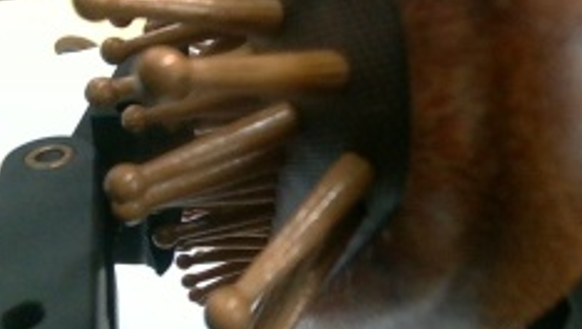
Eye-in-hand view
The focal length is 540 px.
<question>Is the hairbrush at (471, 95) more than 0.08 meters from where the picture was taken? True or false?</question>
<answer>False</answer>
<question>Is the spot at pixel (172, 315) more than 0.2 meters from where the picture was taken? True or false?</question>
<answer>True</answer>
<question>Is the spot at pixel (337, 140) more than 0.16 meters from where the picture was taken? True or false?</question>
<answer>False</answer>
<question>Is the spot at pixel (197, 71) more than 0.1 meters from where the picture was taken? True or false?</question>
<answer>False</answer>
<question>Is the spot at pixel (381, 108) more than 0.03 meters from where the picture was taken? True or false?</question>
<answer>True</answer>
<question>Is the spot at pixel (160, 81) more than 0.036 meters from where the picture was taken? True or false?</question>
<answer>True</answer>
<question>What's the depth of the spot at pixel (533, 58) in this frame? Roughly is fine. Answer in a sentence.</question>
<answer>The spot at pixel (533, 58) has a depth from the camera of 0.05 meters.</answer>
